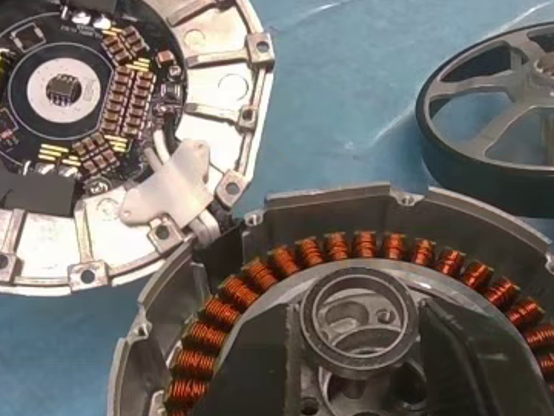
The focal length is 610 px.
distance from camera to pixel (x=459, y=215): 13 cm
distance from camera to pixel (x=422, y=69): 23 cm
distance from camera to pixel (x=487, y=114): 20 cm
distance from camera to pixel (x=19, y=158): 13 cm
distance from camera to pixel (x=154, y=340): 11 cm
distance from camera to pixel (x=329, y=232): 13 cm
